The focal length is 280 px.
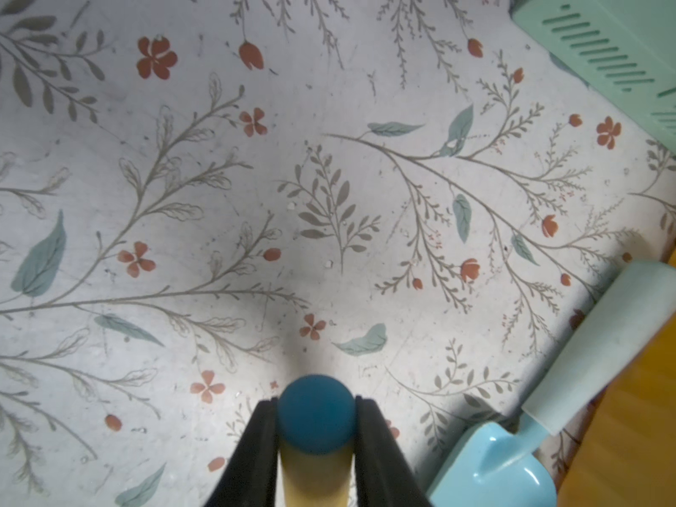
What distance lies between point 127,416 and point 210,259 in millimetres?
74

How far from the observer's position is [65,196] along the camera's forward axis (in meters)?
0.105

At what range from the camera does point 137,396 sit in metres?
0.117

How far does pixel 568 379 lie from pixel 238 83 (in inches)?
8.60

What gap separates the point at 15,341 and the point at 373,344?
0.155m

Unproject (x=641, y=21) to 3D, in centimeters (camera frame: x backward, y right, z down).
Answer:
(-13.2, 12.7, -9.1)

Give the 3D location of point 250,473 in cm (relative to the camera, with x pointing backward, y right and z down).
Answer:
(-6.2, -2.0, 4.6)

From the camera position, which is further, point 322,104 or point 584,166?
point 584,166

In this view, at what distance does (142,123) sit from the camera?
0.111 metres

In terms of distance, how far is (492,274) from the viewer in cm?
16.1

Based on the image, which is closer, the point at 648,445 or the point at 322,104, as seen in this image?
the point at 322,104

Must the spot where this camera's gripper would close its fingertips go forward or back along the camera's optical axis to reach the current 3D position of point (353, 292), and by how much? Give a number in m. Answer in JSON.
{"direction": "forward", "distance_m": 0.046}

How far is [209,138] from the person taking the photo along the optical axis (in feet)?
0.390

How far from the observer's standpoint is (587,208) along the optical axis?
17.5 centimetres

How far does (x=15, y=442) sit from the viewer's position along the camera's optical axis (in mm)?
106

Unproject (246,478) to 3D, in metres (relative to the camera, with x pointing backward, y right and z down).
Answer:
(-0.061, -0.020, 0.046)

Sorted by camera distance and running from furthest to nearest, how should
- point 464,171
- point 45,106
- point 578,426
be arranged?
point 578,426 → point 464,171 → point 45,106

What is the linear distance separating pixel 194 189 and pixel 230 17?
0.232 ft

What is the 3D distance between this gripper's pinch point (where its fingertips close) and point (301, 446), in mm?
21

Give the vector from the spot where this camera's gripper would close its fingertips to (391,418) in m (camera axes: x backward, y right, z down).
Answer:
(-0.057, 0.036, 0.031)

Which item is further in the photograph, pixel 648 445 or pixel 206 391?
pixel 648 445

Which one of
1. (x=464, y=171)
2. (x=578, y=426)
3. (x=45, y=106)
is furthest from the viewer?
(x=578, y=426)

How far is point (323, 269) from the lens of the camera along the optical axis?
0.136 m

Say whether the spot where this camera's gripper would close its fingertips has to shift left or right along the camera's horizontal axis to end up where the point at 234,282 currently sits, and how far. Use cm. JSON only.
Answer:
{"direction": "left", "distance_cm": 3.9}

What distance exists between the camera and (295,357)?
0.135m

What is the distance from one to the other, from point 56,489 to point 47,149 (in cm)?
13.5

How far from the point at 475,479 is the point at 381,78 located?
0.204 meters
